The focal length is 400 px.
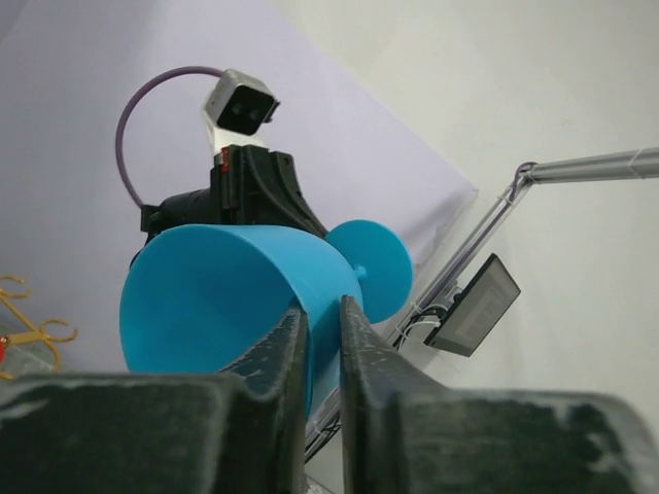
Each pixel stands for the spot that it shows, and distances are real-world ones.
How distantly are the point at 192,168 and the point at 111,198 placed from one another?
0.603 feet

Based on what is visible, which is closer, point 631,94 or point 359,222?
point 359,222

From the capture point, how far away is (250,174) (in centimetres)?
30.9

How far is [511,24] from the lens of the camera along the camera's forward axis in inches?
34.92

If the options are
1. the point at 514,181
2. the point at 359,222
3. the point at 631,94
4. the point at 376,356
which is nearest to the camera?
the point at 376,356

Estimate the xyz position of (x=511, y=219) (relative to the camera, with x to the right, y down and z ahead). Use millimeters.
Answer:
(439, -72, 964)

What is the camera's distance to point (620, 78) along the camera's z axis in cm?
92.5

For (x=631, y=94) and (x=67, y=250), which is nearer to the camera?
(x=67, y=250)

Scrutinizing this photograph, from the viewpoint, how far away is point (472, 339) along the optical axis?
858mm

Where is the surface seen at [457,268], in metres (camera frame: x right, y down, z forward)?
(0.264, 0.038, 0.823)

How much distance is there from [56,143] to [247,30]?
0.464 m

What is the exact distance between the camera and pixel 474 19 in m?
0.879

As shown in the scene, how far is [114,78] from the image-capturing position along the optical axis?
2.695 feet

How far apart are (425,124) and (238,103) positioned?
2.228ft

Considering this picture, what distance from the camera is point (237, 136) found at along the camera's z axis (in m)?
0.333

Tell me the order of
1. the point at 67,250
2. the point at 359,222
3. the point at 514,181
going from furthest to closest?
the point at 67,250 > the point at 514,181 > the point at 359,222

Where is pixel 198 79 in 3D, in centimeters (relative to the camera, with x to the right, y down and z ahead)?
(-27.0, -35.2, 82.8)

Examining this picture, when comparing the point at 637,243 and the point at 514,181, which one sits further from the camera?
the point at 637,243

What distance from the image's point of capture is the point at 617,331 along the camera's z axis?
3.385 feet

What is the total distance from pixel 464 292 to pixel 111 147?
0.763m

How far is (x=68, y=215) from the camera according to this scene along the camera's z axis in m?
0.853

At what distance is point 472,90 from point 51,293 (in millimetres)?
1035

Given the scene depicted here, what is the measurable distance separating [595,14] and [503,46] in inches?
8.79
